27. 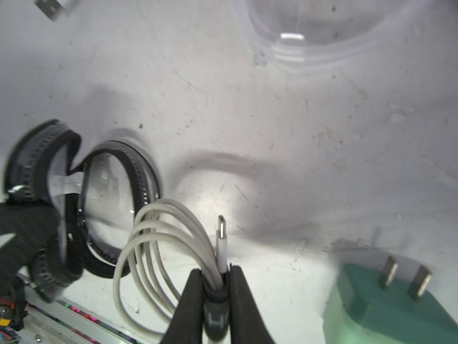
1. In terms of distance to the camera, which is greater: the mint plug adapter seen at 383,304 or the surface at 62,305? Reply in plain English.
Between the mint plug adapter seen at 383,304 and the surface at 62,305, the greater distance from the camera belongs to the surface at 62,305.
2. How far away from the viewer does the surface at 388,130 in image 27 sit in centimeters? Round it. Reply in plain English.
The distance from the camera to the surface at 388,130 in image 27 is 10 cm.
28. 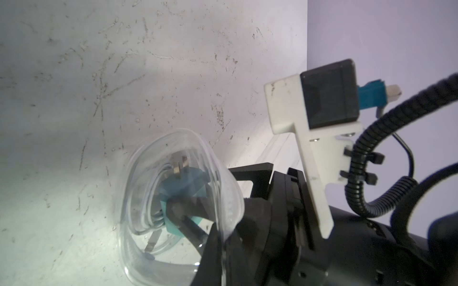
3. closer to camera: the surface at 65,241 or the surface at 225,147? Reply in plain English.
Comparing the surface at 65,241 with the surface at 225,147, the nearer to the camera is the surface at 65,241.
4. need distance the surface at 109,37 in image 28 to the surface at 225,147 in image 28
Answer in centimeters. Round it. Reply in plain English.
The direct distance between the surface at 109,37 in image 28 and the surface at 225,147 in image 28 works out to 16 cm.
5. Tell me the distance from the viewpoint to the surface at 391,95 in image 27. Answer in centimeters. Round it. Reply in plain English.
The photo places the surface at 391,95 in image 27 at a depth of 10 cm.
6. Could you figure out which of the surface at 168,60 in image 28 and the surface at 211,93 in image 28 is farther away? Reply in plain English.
Of the pair the surface at 168,60 in image 28 and the surface at 211,93 in image 28, the one farther out is the surface at 211,93 in image 28.
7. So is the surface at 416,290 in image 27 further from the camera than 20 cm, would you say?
Nope.
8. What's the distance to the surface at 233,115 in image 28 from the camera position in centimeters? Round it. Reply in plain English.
The estimated depth of the surface at 233,115 in image 28 from the camera is 23 cm.
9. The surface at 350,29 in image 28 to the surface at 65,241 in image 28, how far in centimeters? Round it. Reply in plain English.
The segment joining the surface at 350,29 in image 28 and the surface at 65,241 in image 28 has a length of 62 cm.
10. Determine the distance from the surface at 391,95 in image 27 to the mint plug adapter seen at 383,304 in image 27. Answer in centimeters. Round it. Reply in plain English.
As the crow flies, the surface at 391,95 in image 27 to the mint plug adapter seen at 383,304 in image 27 is 9 cm.
